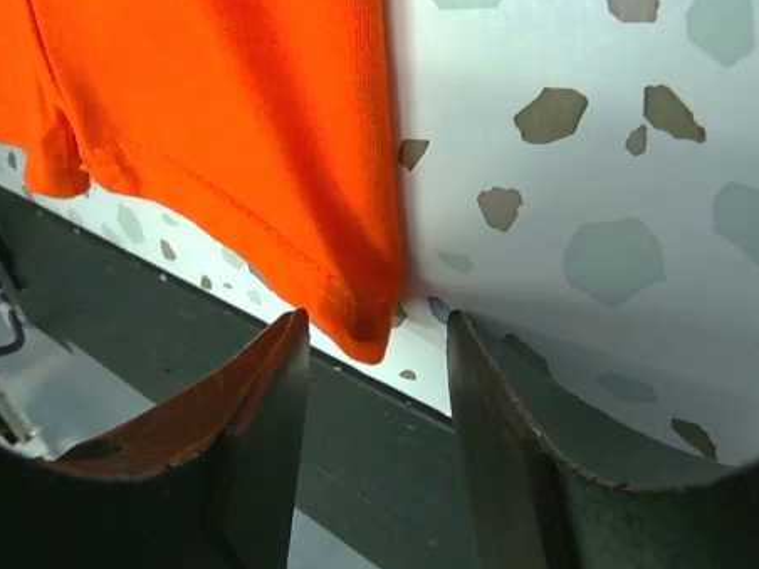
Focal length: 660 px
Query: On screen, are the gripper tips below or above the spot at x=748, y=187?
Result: Below
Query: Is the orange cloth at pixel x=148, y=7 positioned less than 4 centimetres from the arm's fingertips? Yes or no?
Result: No
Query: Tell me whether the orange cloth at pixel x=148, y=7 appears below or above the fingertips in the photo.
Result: Above
